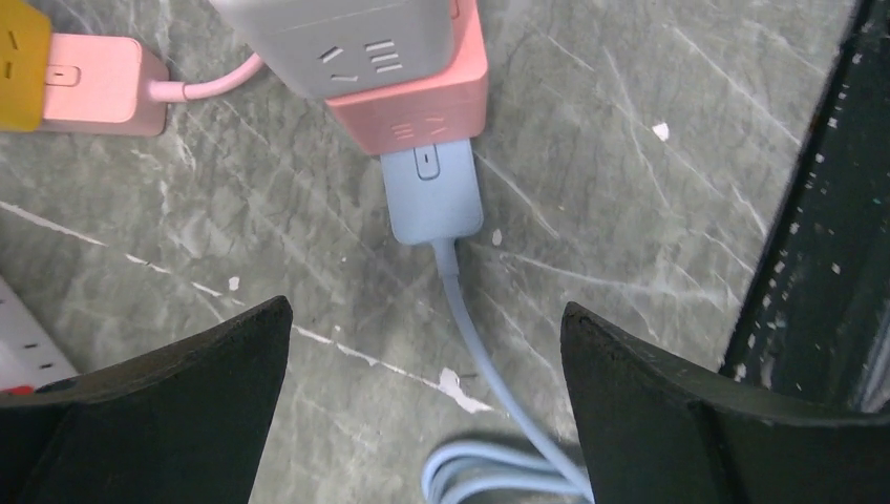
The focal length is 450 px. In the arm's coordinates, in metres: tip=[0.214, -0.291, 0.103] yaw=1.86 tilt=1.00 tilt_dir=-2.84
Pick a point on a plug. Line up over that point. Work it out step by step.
Plug: at (103, 68)
Where the gripper would land: (434, 307)
Offset right in the picture ≈ -0.166 m
Offset up in the picture ≈ 0.115 m
Picture right, in the arm's axes = (cos(yaw), sin(yaw)) = (cos(1.86), sin(1.86)) = (-0.285, 0.958)
Picture up, in the arm's axes = (-sin(yaw), cos(yaw)) = (-0.958, -0.285)
Move = offset right × picture right + offset up × picture up = -0.166 × (-0.285, 0.958) + 0.115 × (-0.958, -0.285) = (-0.063, -0.192) m
New position = tip + move = (0.214, -0.291) + (-0.063, -0.192) = (0.151, -0.483) m
Length of the move = √((-0.063)² + (-0.192)²) = 0.202 m
Lined up before moving (within 0.02 m)? 0.202 ≥ 0.02, so no
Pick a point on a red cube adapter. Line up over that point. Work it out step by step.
Red cube adapter: at (418, 112)
Where the gripper would land: (434, 307)
Offset right in the picture ≈ -0.005 m
Offset up in the picture ≈ 0.074 m
Picture right, in the arm's axes = (cos(yaw), sin(yaw)) = (cos(1.86), sin(1.86)) = (-0.285, 0.958)
Picture up, in the arm's axes = (-sin(yaw), cos(yaw)) = (-0.958, -0.285)
Move = offset right × picture right + offset up × picture up = -0.005 × (-0.285, 0.958) + 0.074 × (-0.958, -0.285) = (-0.069, -0.026) m
New position = tip + move = (0.214, -0.291) + (-0.069, -0.026) = (0.145, -0.317) m
Length of the move = √((-0.069)² + (-0.026)²) = 0.074 m
Lined up before moving (within 0.02 m)? 0.074 ≥ 0.02, so no
